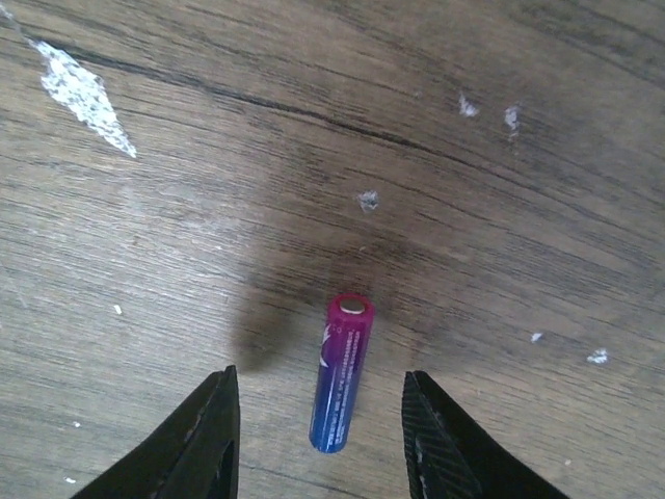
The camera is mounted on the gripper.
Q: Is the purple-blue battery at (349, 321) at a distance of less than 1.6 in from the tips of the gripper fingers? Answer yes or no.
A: yes
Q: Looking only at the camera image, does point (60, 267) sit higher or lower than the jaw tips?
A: higher
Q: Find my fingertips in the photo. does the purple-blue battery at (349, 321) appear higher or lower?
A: higher
